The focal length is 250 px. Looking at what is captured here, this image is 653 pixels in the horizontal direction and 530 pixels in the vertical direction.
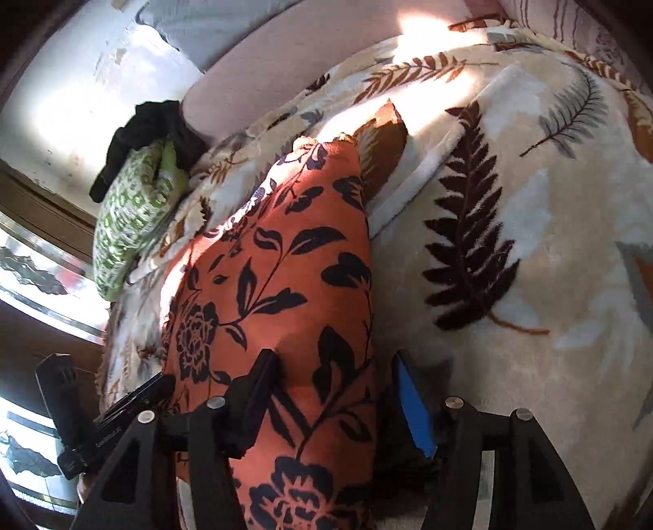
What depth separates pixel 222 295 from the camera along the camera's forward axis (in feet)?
0.559

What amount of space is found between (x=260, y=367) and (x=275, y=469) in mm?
53

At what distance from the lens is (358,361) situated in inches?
4.52

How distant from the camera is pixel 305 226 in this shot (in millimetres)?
149

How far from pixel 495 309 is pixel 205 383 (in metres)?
0.193

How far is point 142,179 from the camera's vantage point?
1.307 ft

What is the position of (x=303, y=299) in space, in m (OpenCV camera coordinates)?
(-0.014, 0.006, 0.127)

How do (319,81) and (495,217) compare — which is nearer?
(495,217)

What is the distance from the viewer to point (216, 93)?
362 millimetres

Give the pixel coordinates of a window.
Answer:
[37,281]

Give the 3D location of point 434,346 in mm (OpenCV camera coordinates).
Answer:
(59, 34, 134)

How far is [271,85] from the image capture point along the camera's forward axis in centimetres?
34.8

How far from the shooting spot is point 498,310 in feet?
0.389

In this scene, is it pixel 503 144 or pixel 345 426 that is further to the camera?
pixel 503 144

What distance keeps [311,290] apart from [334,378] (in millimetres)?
46

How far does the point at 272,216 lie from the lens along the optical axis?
0.172 metres

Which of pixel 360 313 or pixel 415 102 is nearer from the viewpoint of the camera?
pixel 360 313

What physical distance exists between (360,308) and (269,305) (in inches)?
2.00
